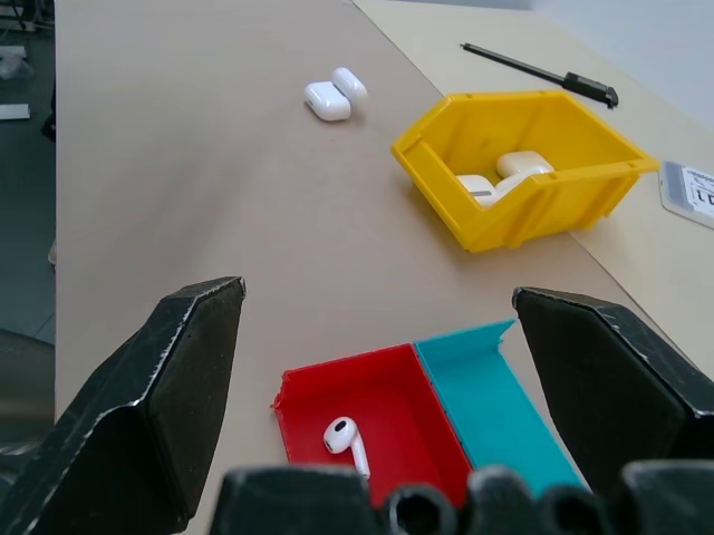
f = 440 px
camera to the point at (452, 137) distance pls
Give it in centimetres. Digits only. 38.6
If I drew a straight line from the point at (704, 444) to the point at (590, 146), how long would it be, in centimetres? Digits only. 40.6
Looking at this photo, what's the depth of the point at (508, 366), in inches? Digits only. 11.1
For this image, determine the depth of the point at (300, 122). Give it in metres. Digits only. 0.434
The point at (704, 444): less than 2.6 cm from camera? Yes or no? no
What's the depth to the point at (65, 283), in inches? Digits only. 10.3
